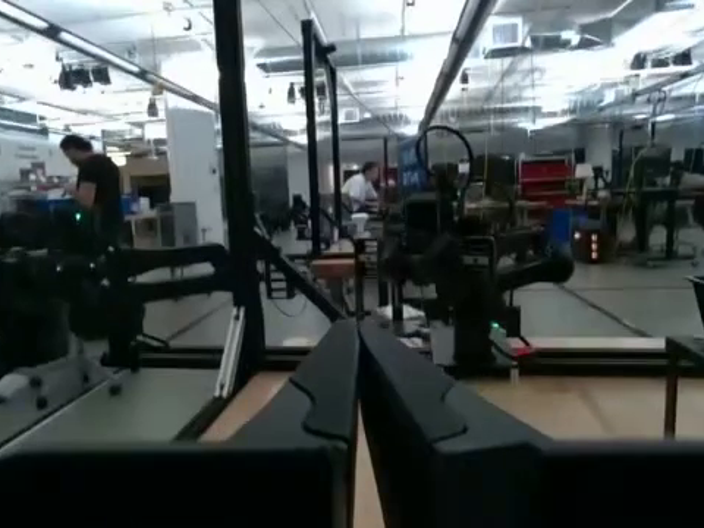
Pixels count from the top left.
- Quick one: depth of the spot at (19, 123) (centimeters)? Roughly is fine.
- Approx. 426 centimeters
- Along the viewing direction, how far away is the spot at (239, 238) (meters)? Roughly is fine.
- Approx. 0.75 meters
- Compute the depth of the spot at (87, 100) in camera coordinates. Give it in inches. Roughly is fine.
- Approx. 178 inches
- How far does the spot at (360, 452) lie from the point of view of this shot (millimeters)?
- Approx. 525 millimeters
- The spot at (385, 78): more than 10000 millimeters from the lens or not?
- No
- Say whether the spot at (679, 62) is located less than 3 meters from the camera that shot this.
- No
